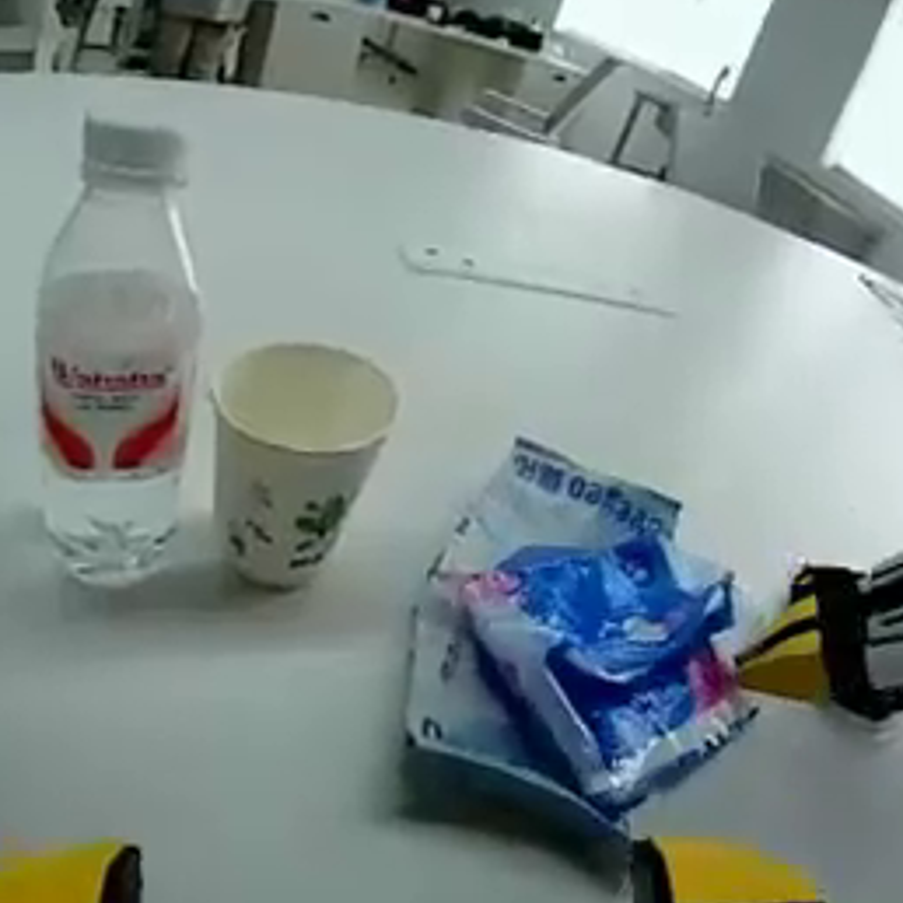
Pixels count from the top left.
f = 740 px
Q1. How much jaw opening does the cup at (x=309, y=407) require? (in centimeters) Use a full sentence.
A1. Side to side, the width of the cup at (x=309, y=407) is about 5.7 centimeters.

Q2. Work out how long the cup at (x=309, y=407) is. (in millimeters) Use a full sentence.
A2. The real-world length of the cup at (x=309, y=407) comes to approximately 96 millimeters.

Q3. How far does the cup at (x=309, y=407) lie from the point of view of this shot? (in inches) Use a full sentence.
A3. The cup at (x=309, y=407) appears at a camera distance of 11.7 inches.

